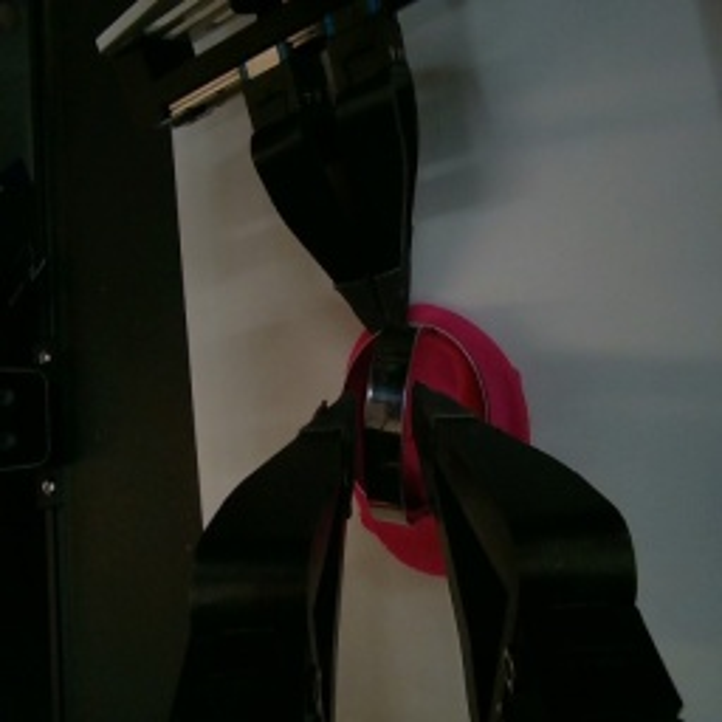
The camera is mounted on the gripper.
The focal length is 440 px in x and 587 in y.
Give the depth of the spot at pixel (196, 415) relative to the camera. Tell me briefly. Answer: Depth: 0.241 metres.
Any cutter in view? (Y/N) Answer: Y
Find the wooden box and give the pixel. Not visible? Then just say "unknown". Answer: unknown
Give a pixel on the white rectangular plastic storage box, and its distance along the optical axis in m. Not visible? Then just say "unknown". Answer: unknown
